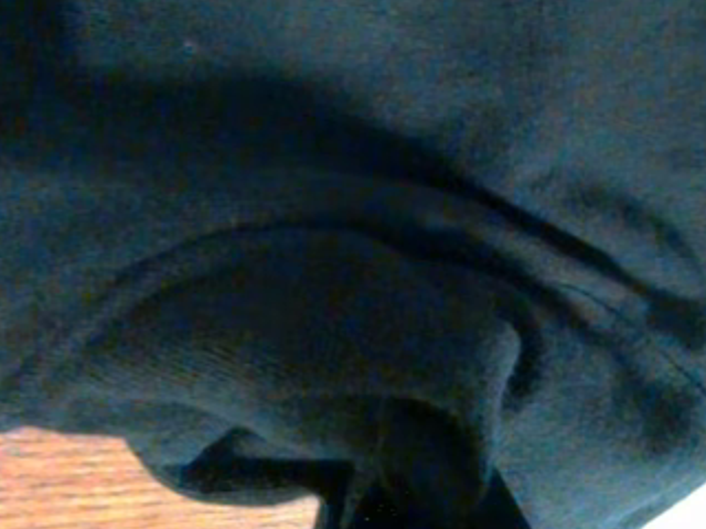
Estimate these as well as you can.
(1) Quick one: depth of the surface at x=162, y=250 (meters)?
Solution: 0.108 metres.
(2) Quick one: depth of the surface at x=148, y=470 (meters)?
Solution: 0.128 metres.
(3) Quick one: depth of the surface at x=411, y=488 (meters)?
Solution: 0.082 metres.
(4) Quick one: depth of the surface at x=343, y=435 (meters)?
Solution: 0.106 metres.
